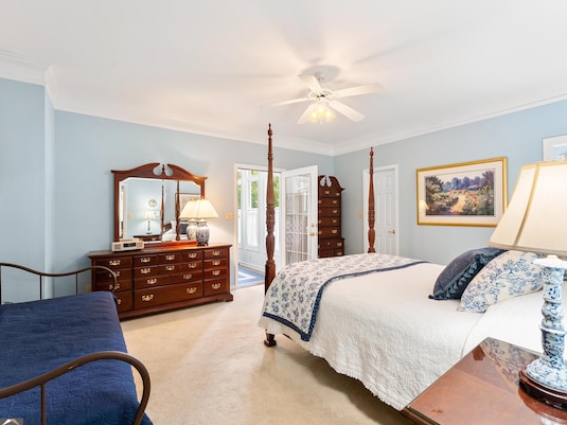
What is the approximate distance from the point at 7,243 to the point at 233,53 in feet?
8.36

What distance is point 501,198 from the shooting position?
3.42 m

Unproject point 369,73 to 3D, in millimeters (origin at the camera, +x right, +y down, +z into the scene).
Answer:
(816, -1305, 2743)

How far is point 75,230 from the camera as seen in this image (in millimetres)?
3546

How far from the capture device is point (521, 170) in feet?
2.93

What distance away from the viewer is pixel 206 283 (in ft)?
13.0

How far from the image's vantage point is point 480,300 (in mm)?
1501

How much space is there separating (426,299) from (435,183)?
9.20ft

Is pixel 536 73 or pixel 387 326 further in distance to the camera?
pixel 536 73

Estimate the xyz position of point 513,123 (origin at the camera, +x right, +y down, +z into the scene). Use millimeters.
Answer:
(2699, -1039, 3335)

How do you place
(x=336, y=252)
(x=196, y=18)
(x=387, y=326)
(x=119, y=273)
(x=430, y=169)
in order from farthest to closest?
(x=336, y=252)
(x=430, y=169)
(x=119, y=273)
(x=196, y=18)
(x=387, y=326)

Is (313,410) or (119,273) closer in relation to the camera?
(313,410)

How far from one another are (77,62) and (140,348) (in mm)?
2622

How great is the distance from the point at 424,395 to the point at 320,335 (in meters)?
1.28

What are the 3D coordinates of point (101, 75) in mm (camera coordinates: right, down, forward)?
(-1759, -1324, 2933)

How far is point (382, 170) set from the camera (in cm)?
482

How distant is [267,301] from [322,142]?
360 cm

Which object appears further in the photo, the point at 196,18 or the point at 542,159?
the point at 542,159

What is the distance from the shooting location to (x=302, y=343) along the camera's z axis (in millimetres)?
2197

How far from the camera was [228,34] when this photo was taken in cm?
219

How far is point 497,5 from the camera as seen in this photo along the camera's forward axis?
1838 millimetres

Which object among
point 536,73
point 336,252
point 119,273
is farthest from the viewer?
point 336,252

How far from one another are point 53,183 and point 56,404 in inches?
123
